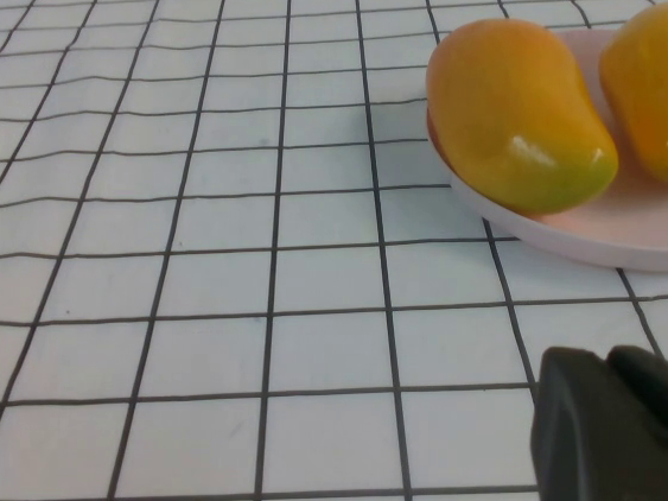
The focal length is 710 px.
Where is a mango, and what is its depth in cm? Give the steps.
Location: (520, 129)
Opposite edges: (440, 152), (585, 85)
Size in pixels = sqrt((585 - 440)^2 + (152 - 85)^2) = 160 px
Physical size: about 6.6 cm
Distance = focal length * physical size / size in pixels = 710 * 6.6 / 160 = 29.3 cm
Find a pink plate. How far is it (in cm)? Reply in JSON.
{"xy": [644, 227], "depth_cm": 31.6}
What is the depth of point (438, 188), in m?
0.352
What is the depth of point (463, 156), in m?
0.307
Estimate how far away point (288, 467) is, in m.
0.246
